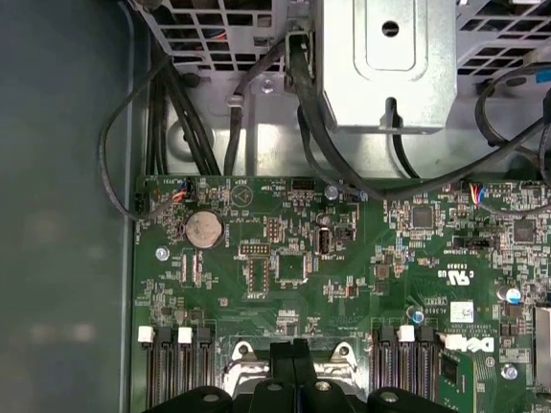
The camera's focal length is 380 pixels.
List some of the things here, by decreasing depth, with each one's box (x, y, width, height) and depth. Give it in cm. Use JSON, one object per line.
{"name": "black cable", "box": [145, 104, 10, 71], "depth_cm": 22.7}
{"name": "black cable", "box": [165, 63, 55, 112], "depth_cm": 22.2}
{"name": "black cable", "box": [392, 134, 29, 44], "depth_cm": 21.9}
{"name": "black cable", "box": [297, 107, 63, 89], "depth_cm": 21.3}
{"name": "black memory slot", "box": [379, 343, 20, 44], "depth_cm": 20.7}
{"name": "black memory slot", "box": [146, 345, 9, 64], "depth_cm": 20.6}
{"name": "black memory slot", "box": [399, 343, 17, 50], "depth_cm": 20.6}
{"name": "black memory slot", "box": [416, 343, 16, 57], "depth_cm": 20.4}
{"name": "black memory slot", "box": [429, 344, 11, 58], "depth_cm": 20.3}
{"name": "black cable", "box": [223, 40, 63, 135], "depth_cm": 18.8}
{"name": "black cable", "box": [288, 42, 255, 158], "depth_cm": 14.6}

